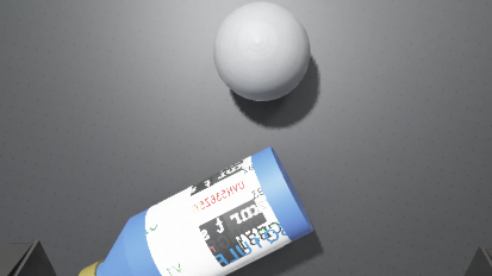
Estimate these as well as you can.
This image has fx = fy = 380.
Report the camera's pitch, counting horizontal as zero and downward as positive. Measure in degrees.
83 degrees
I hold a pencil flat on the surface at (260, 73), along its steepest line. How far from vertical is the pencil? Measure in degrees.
54 degrees
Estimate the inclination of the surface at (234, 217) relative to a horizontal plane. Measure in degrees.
6 degrees
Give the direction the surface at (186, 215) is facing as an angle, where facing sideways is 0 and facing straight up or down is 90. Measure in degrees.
58 degrees
